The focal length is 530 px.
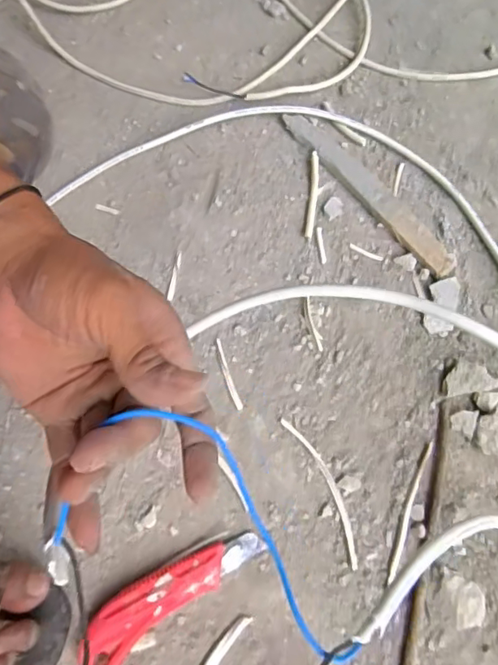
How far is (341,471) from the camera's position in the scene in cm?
53.1

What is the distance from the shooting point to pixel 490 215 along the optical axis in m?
0.58

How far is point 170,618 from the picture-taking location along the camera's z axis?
1.693ft

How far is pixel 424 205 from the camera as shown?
584mm

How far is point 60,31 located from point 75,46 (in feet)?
0.10

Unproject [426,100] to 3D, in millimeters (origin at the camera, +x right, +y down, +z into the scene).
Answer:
(228, -304, 614)

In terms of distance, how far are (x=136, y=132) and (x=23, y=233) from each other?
1.304ft

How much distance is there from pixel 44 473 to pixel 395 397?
0.34 metres

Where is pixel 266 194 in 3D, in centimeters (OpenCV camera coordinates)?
(2.1, -17.2, 59.2)

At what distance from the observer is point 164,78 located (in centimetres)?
62.3

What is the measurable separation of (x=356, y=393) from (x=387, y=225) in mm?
184

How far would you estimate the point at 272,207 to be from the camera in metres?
0.59

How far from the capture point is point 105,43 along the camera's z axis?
0.64 metres

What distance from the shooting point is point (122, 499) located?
53.3 centimetres

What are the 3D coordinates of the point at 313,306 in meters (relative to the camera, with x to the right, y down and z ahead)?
(0.068, -0.041, 0.557)

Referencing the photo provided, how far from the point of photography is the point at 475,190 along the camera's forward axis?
0.58m

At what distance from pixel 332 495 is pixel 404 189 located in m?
0.34
